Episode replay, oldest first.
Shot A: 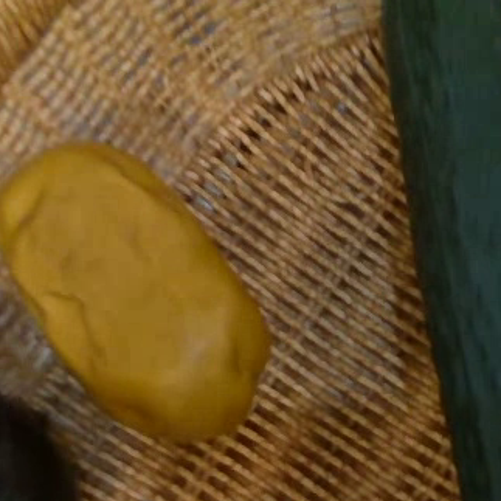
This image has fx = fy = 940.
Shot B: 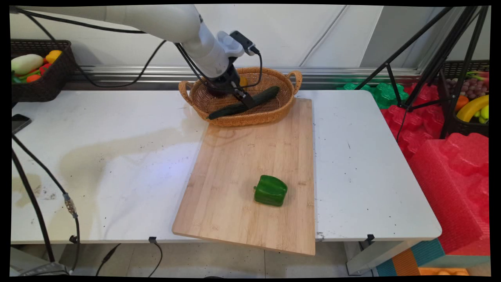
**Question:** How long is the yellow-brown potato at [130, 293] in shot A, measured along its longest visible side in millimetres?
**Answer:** ~90 millimetres.

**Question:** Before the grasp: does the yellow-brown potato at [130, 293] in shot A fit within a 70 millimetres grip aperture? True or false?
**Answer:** True.

